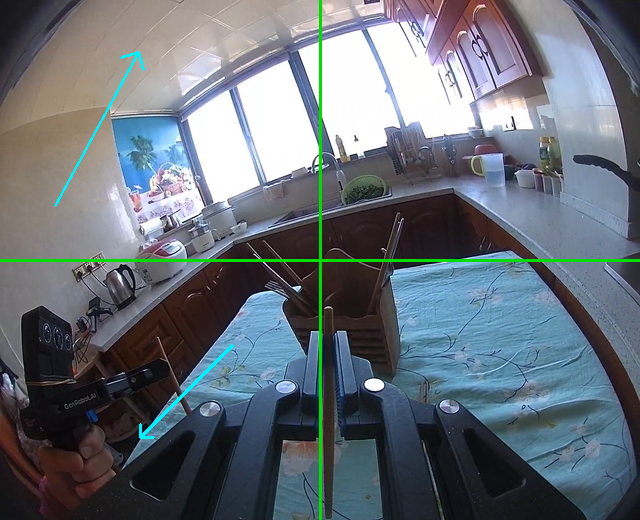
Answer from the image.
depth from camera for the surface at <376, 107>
It's about 1610mm away.
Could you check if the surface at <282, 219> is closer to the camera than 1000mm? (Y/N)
N.
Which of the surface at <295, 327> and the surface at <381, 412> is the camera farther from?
The farther one is the surface at <295, 327>.
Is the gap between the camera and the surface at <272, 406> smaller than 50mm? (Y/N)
N.
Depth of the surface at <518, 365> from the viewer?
255mm from the camera.
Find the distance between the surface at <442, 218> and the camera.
1223mm, roughly.
